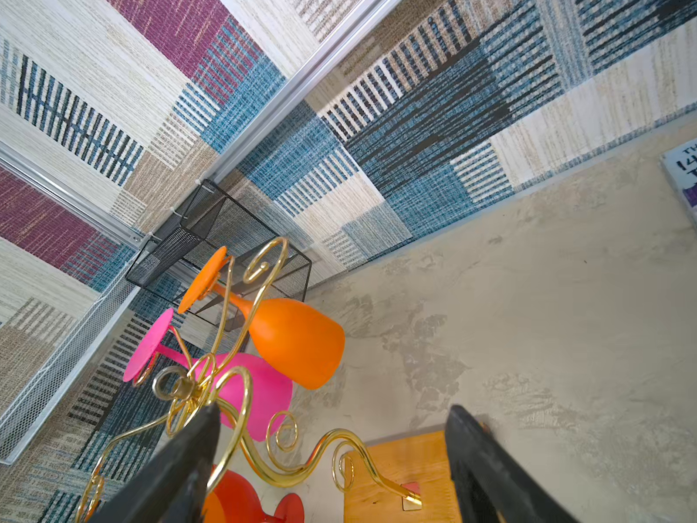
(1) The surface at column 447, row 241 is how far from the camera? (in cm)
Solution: 59.3 cm.
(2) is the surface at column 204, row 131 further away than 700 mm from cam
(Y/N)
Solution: N.
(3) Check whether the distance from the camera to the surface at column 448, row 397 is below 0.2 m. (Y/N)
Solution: N.
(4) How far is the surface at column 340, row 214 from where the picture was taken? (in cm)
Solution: 67.4 cm.
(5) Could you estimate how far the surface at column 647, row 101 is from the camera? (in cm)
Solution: 45.0 cm.
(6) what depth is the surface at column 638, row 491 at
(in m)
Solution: 0.275 m.
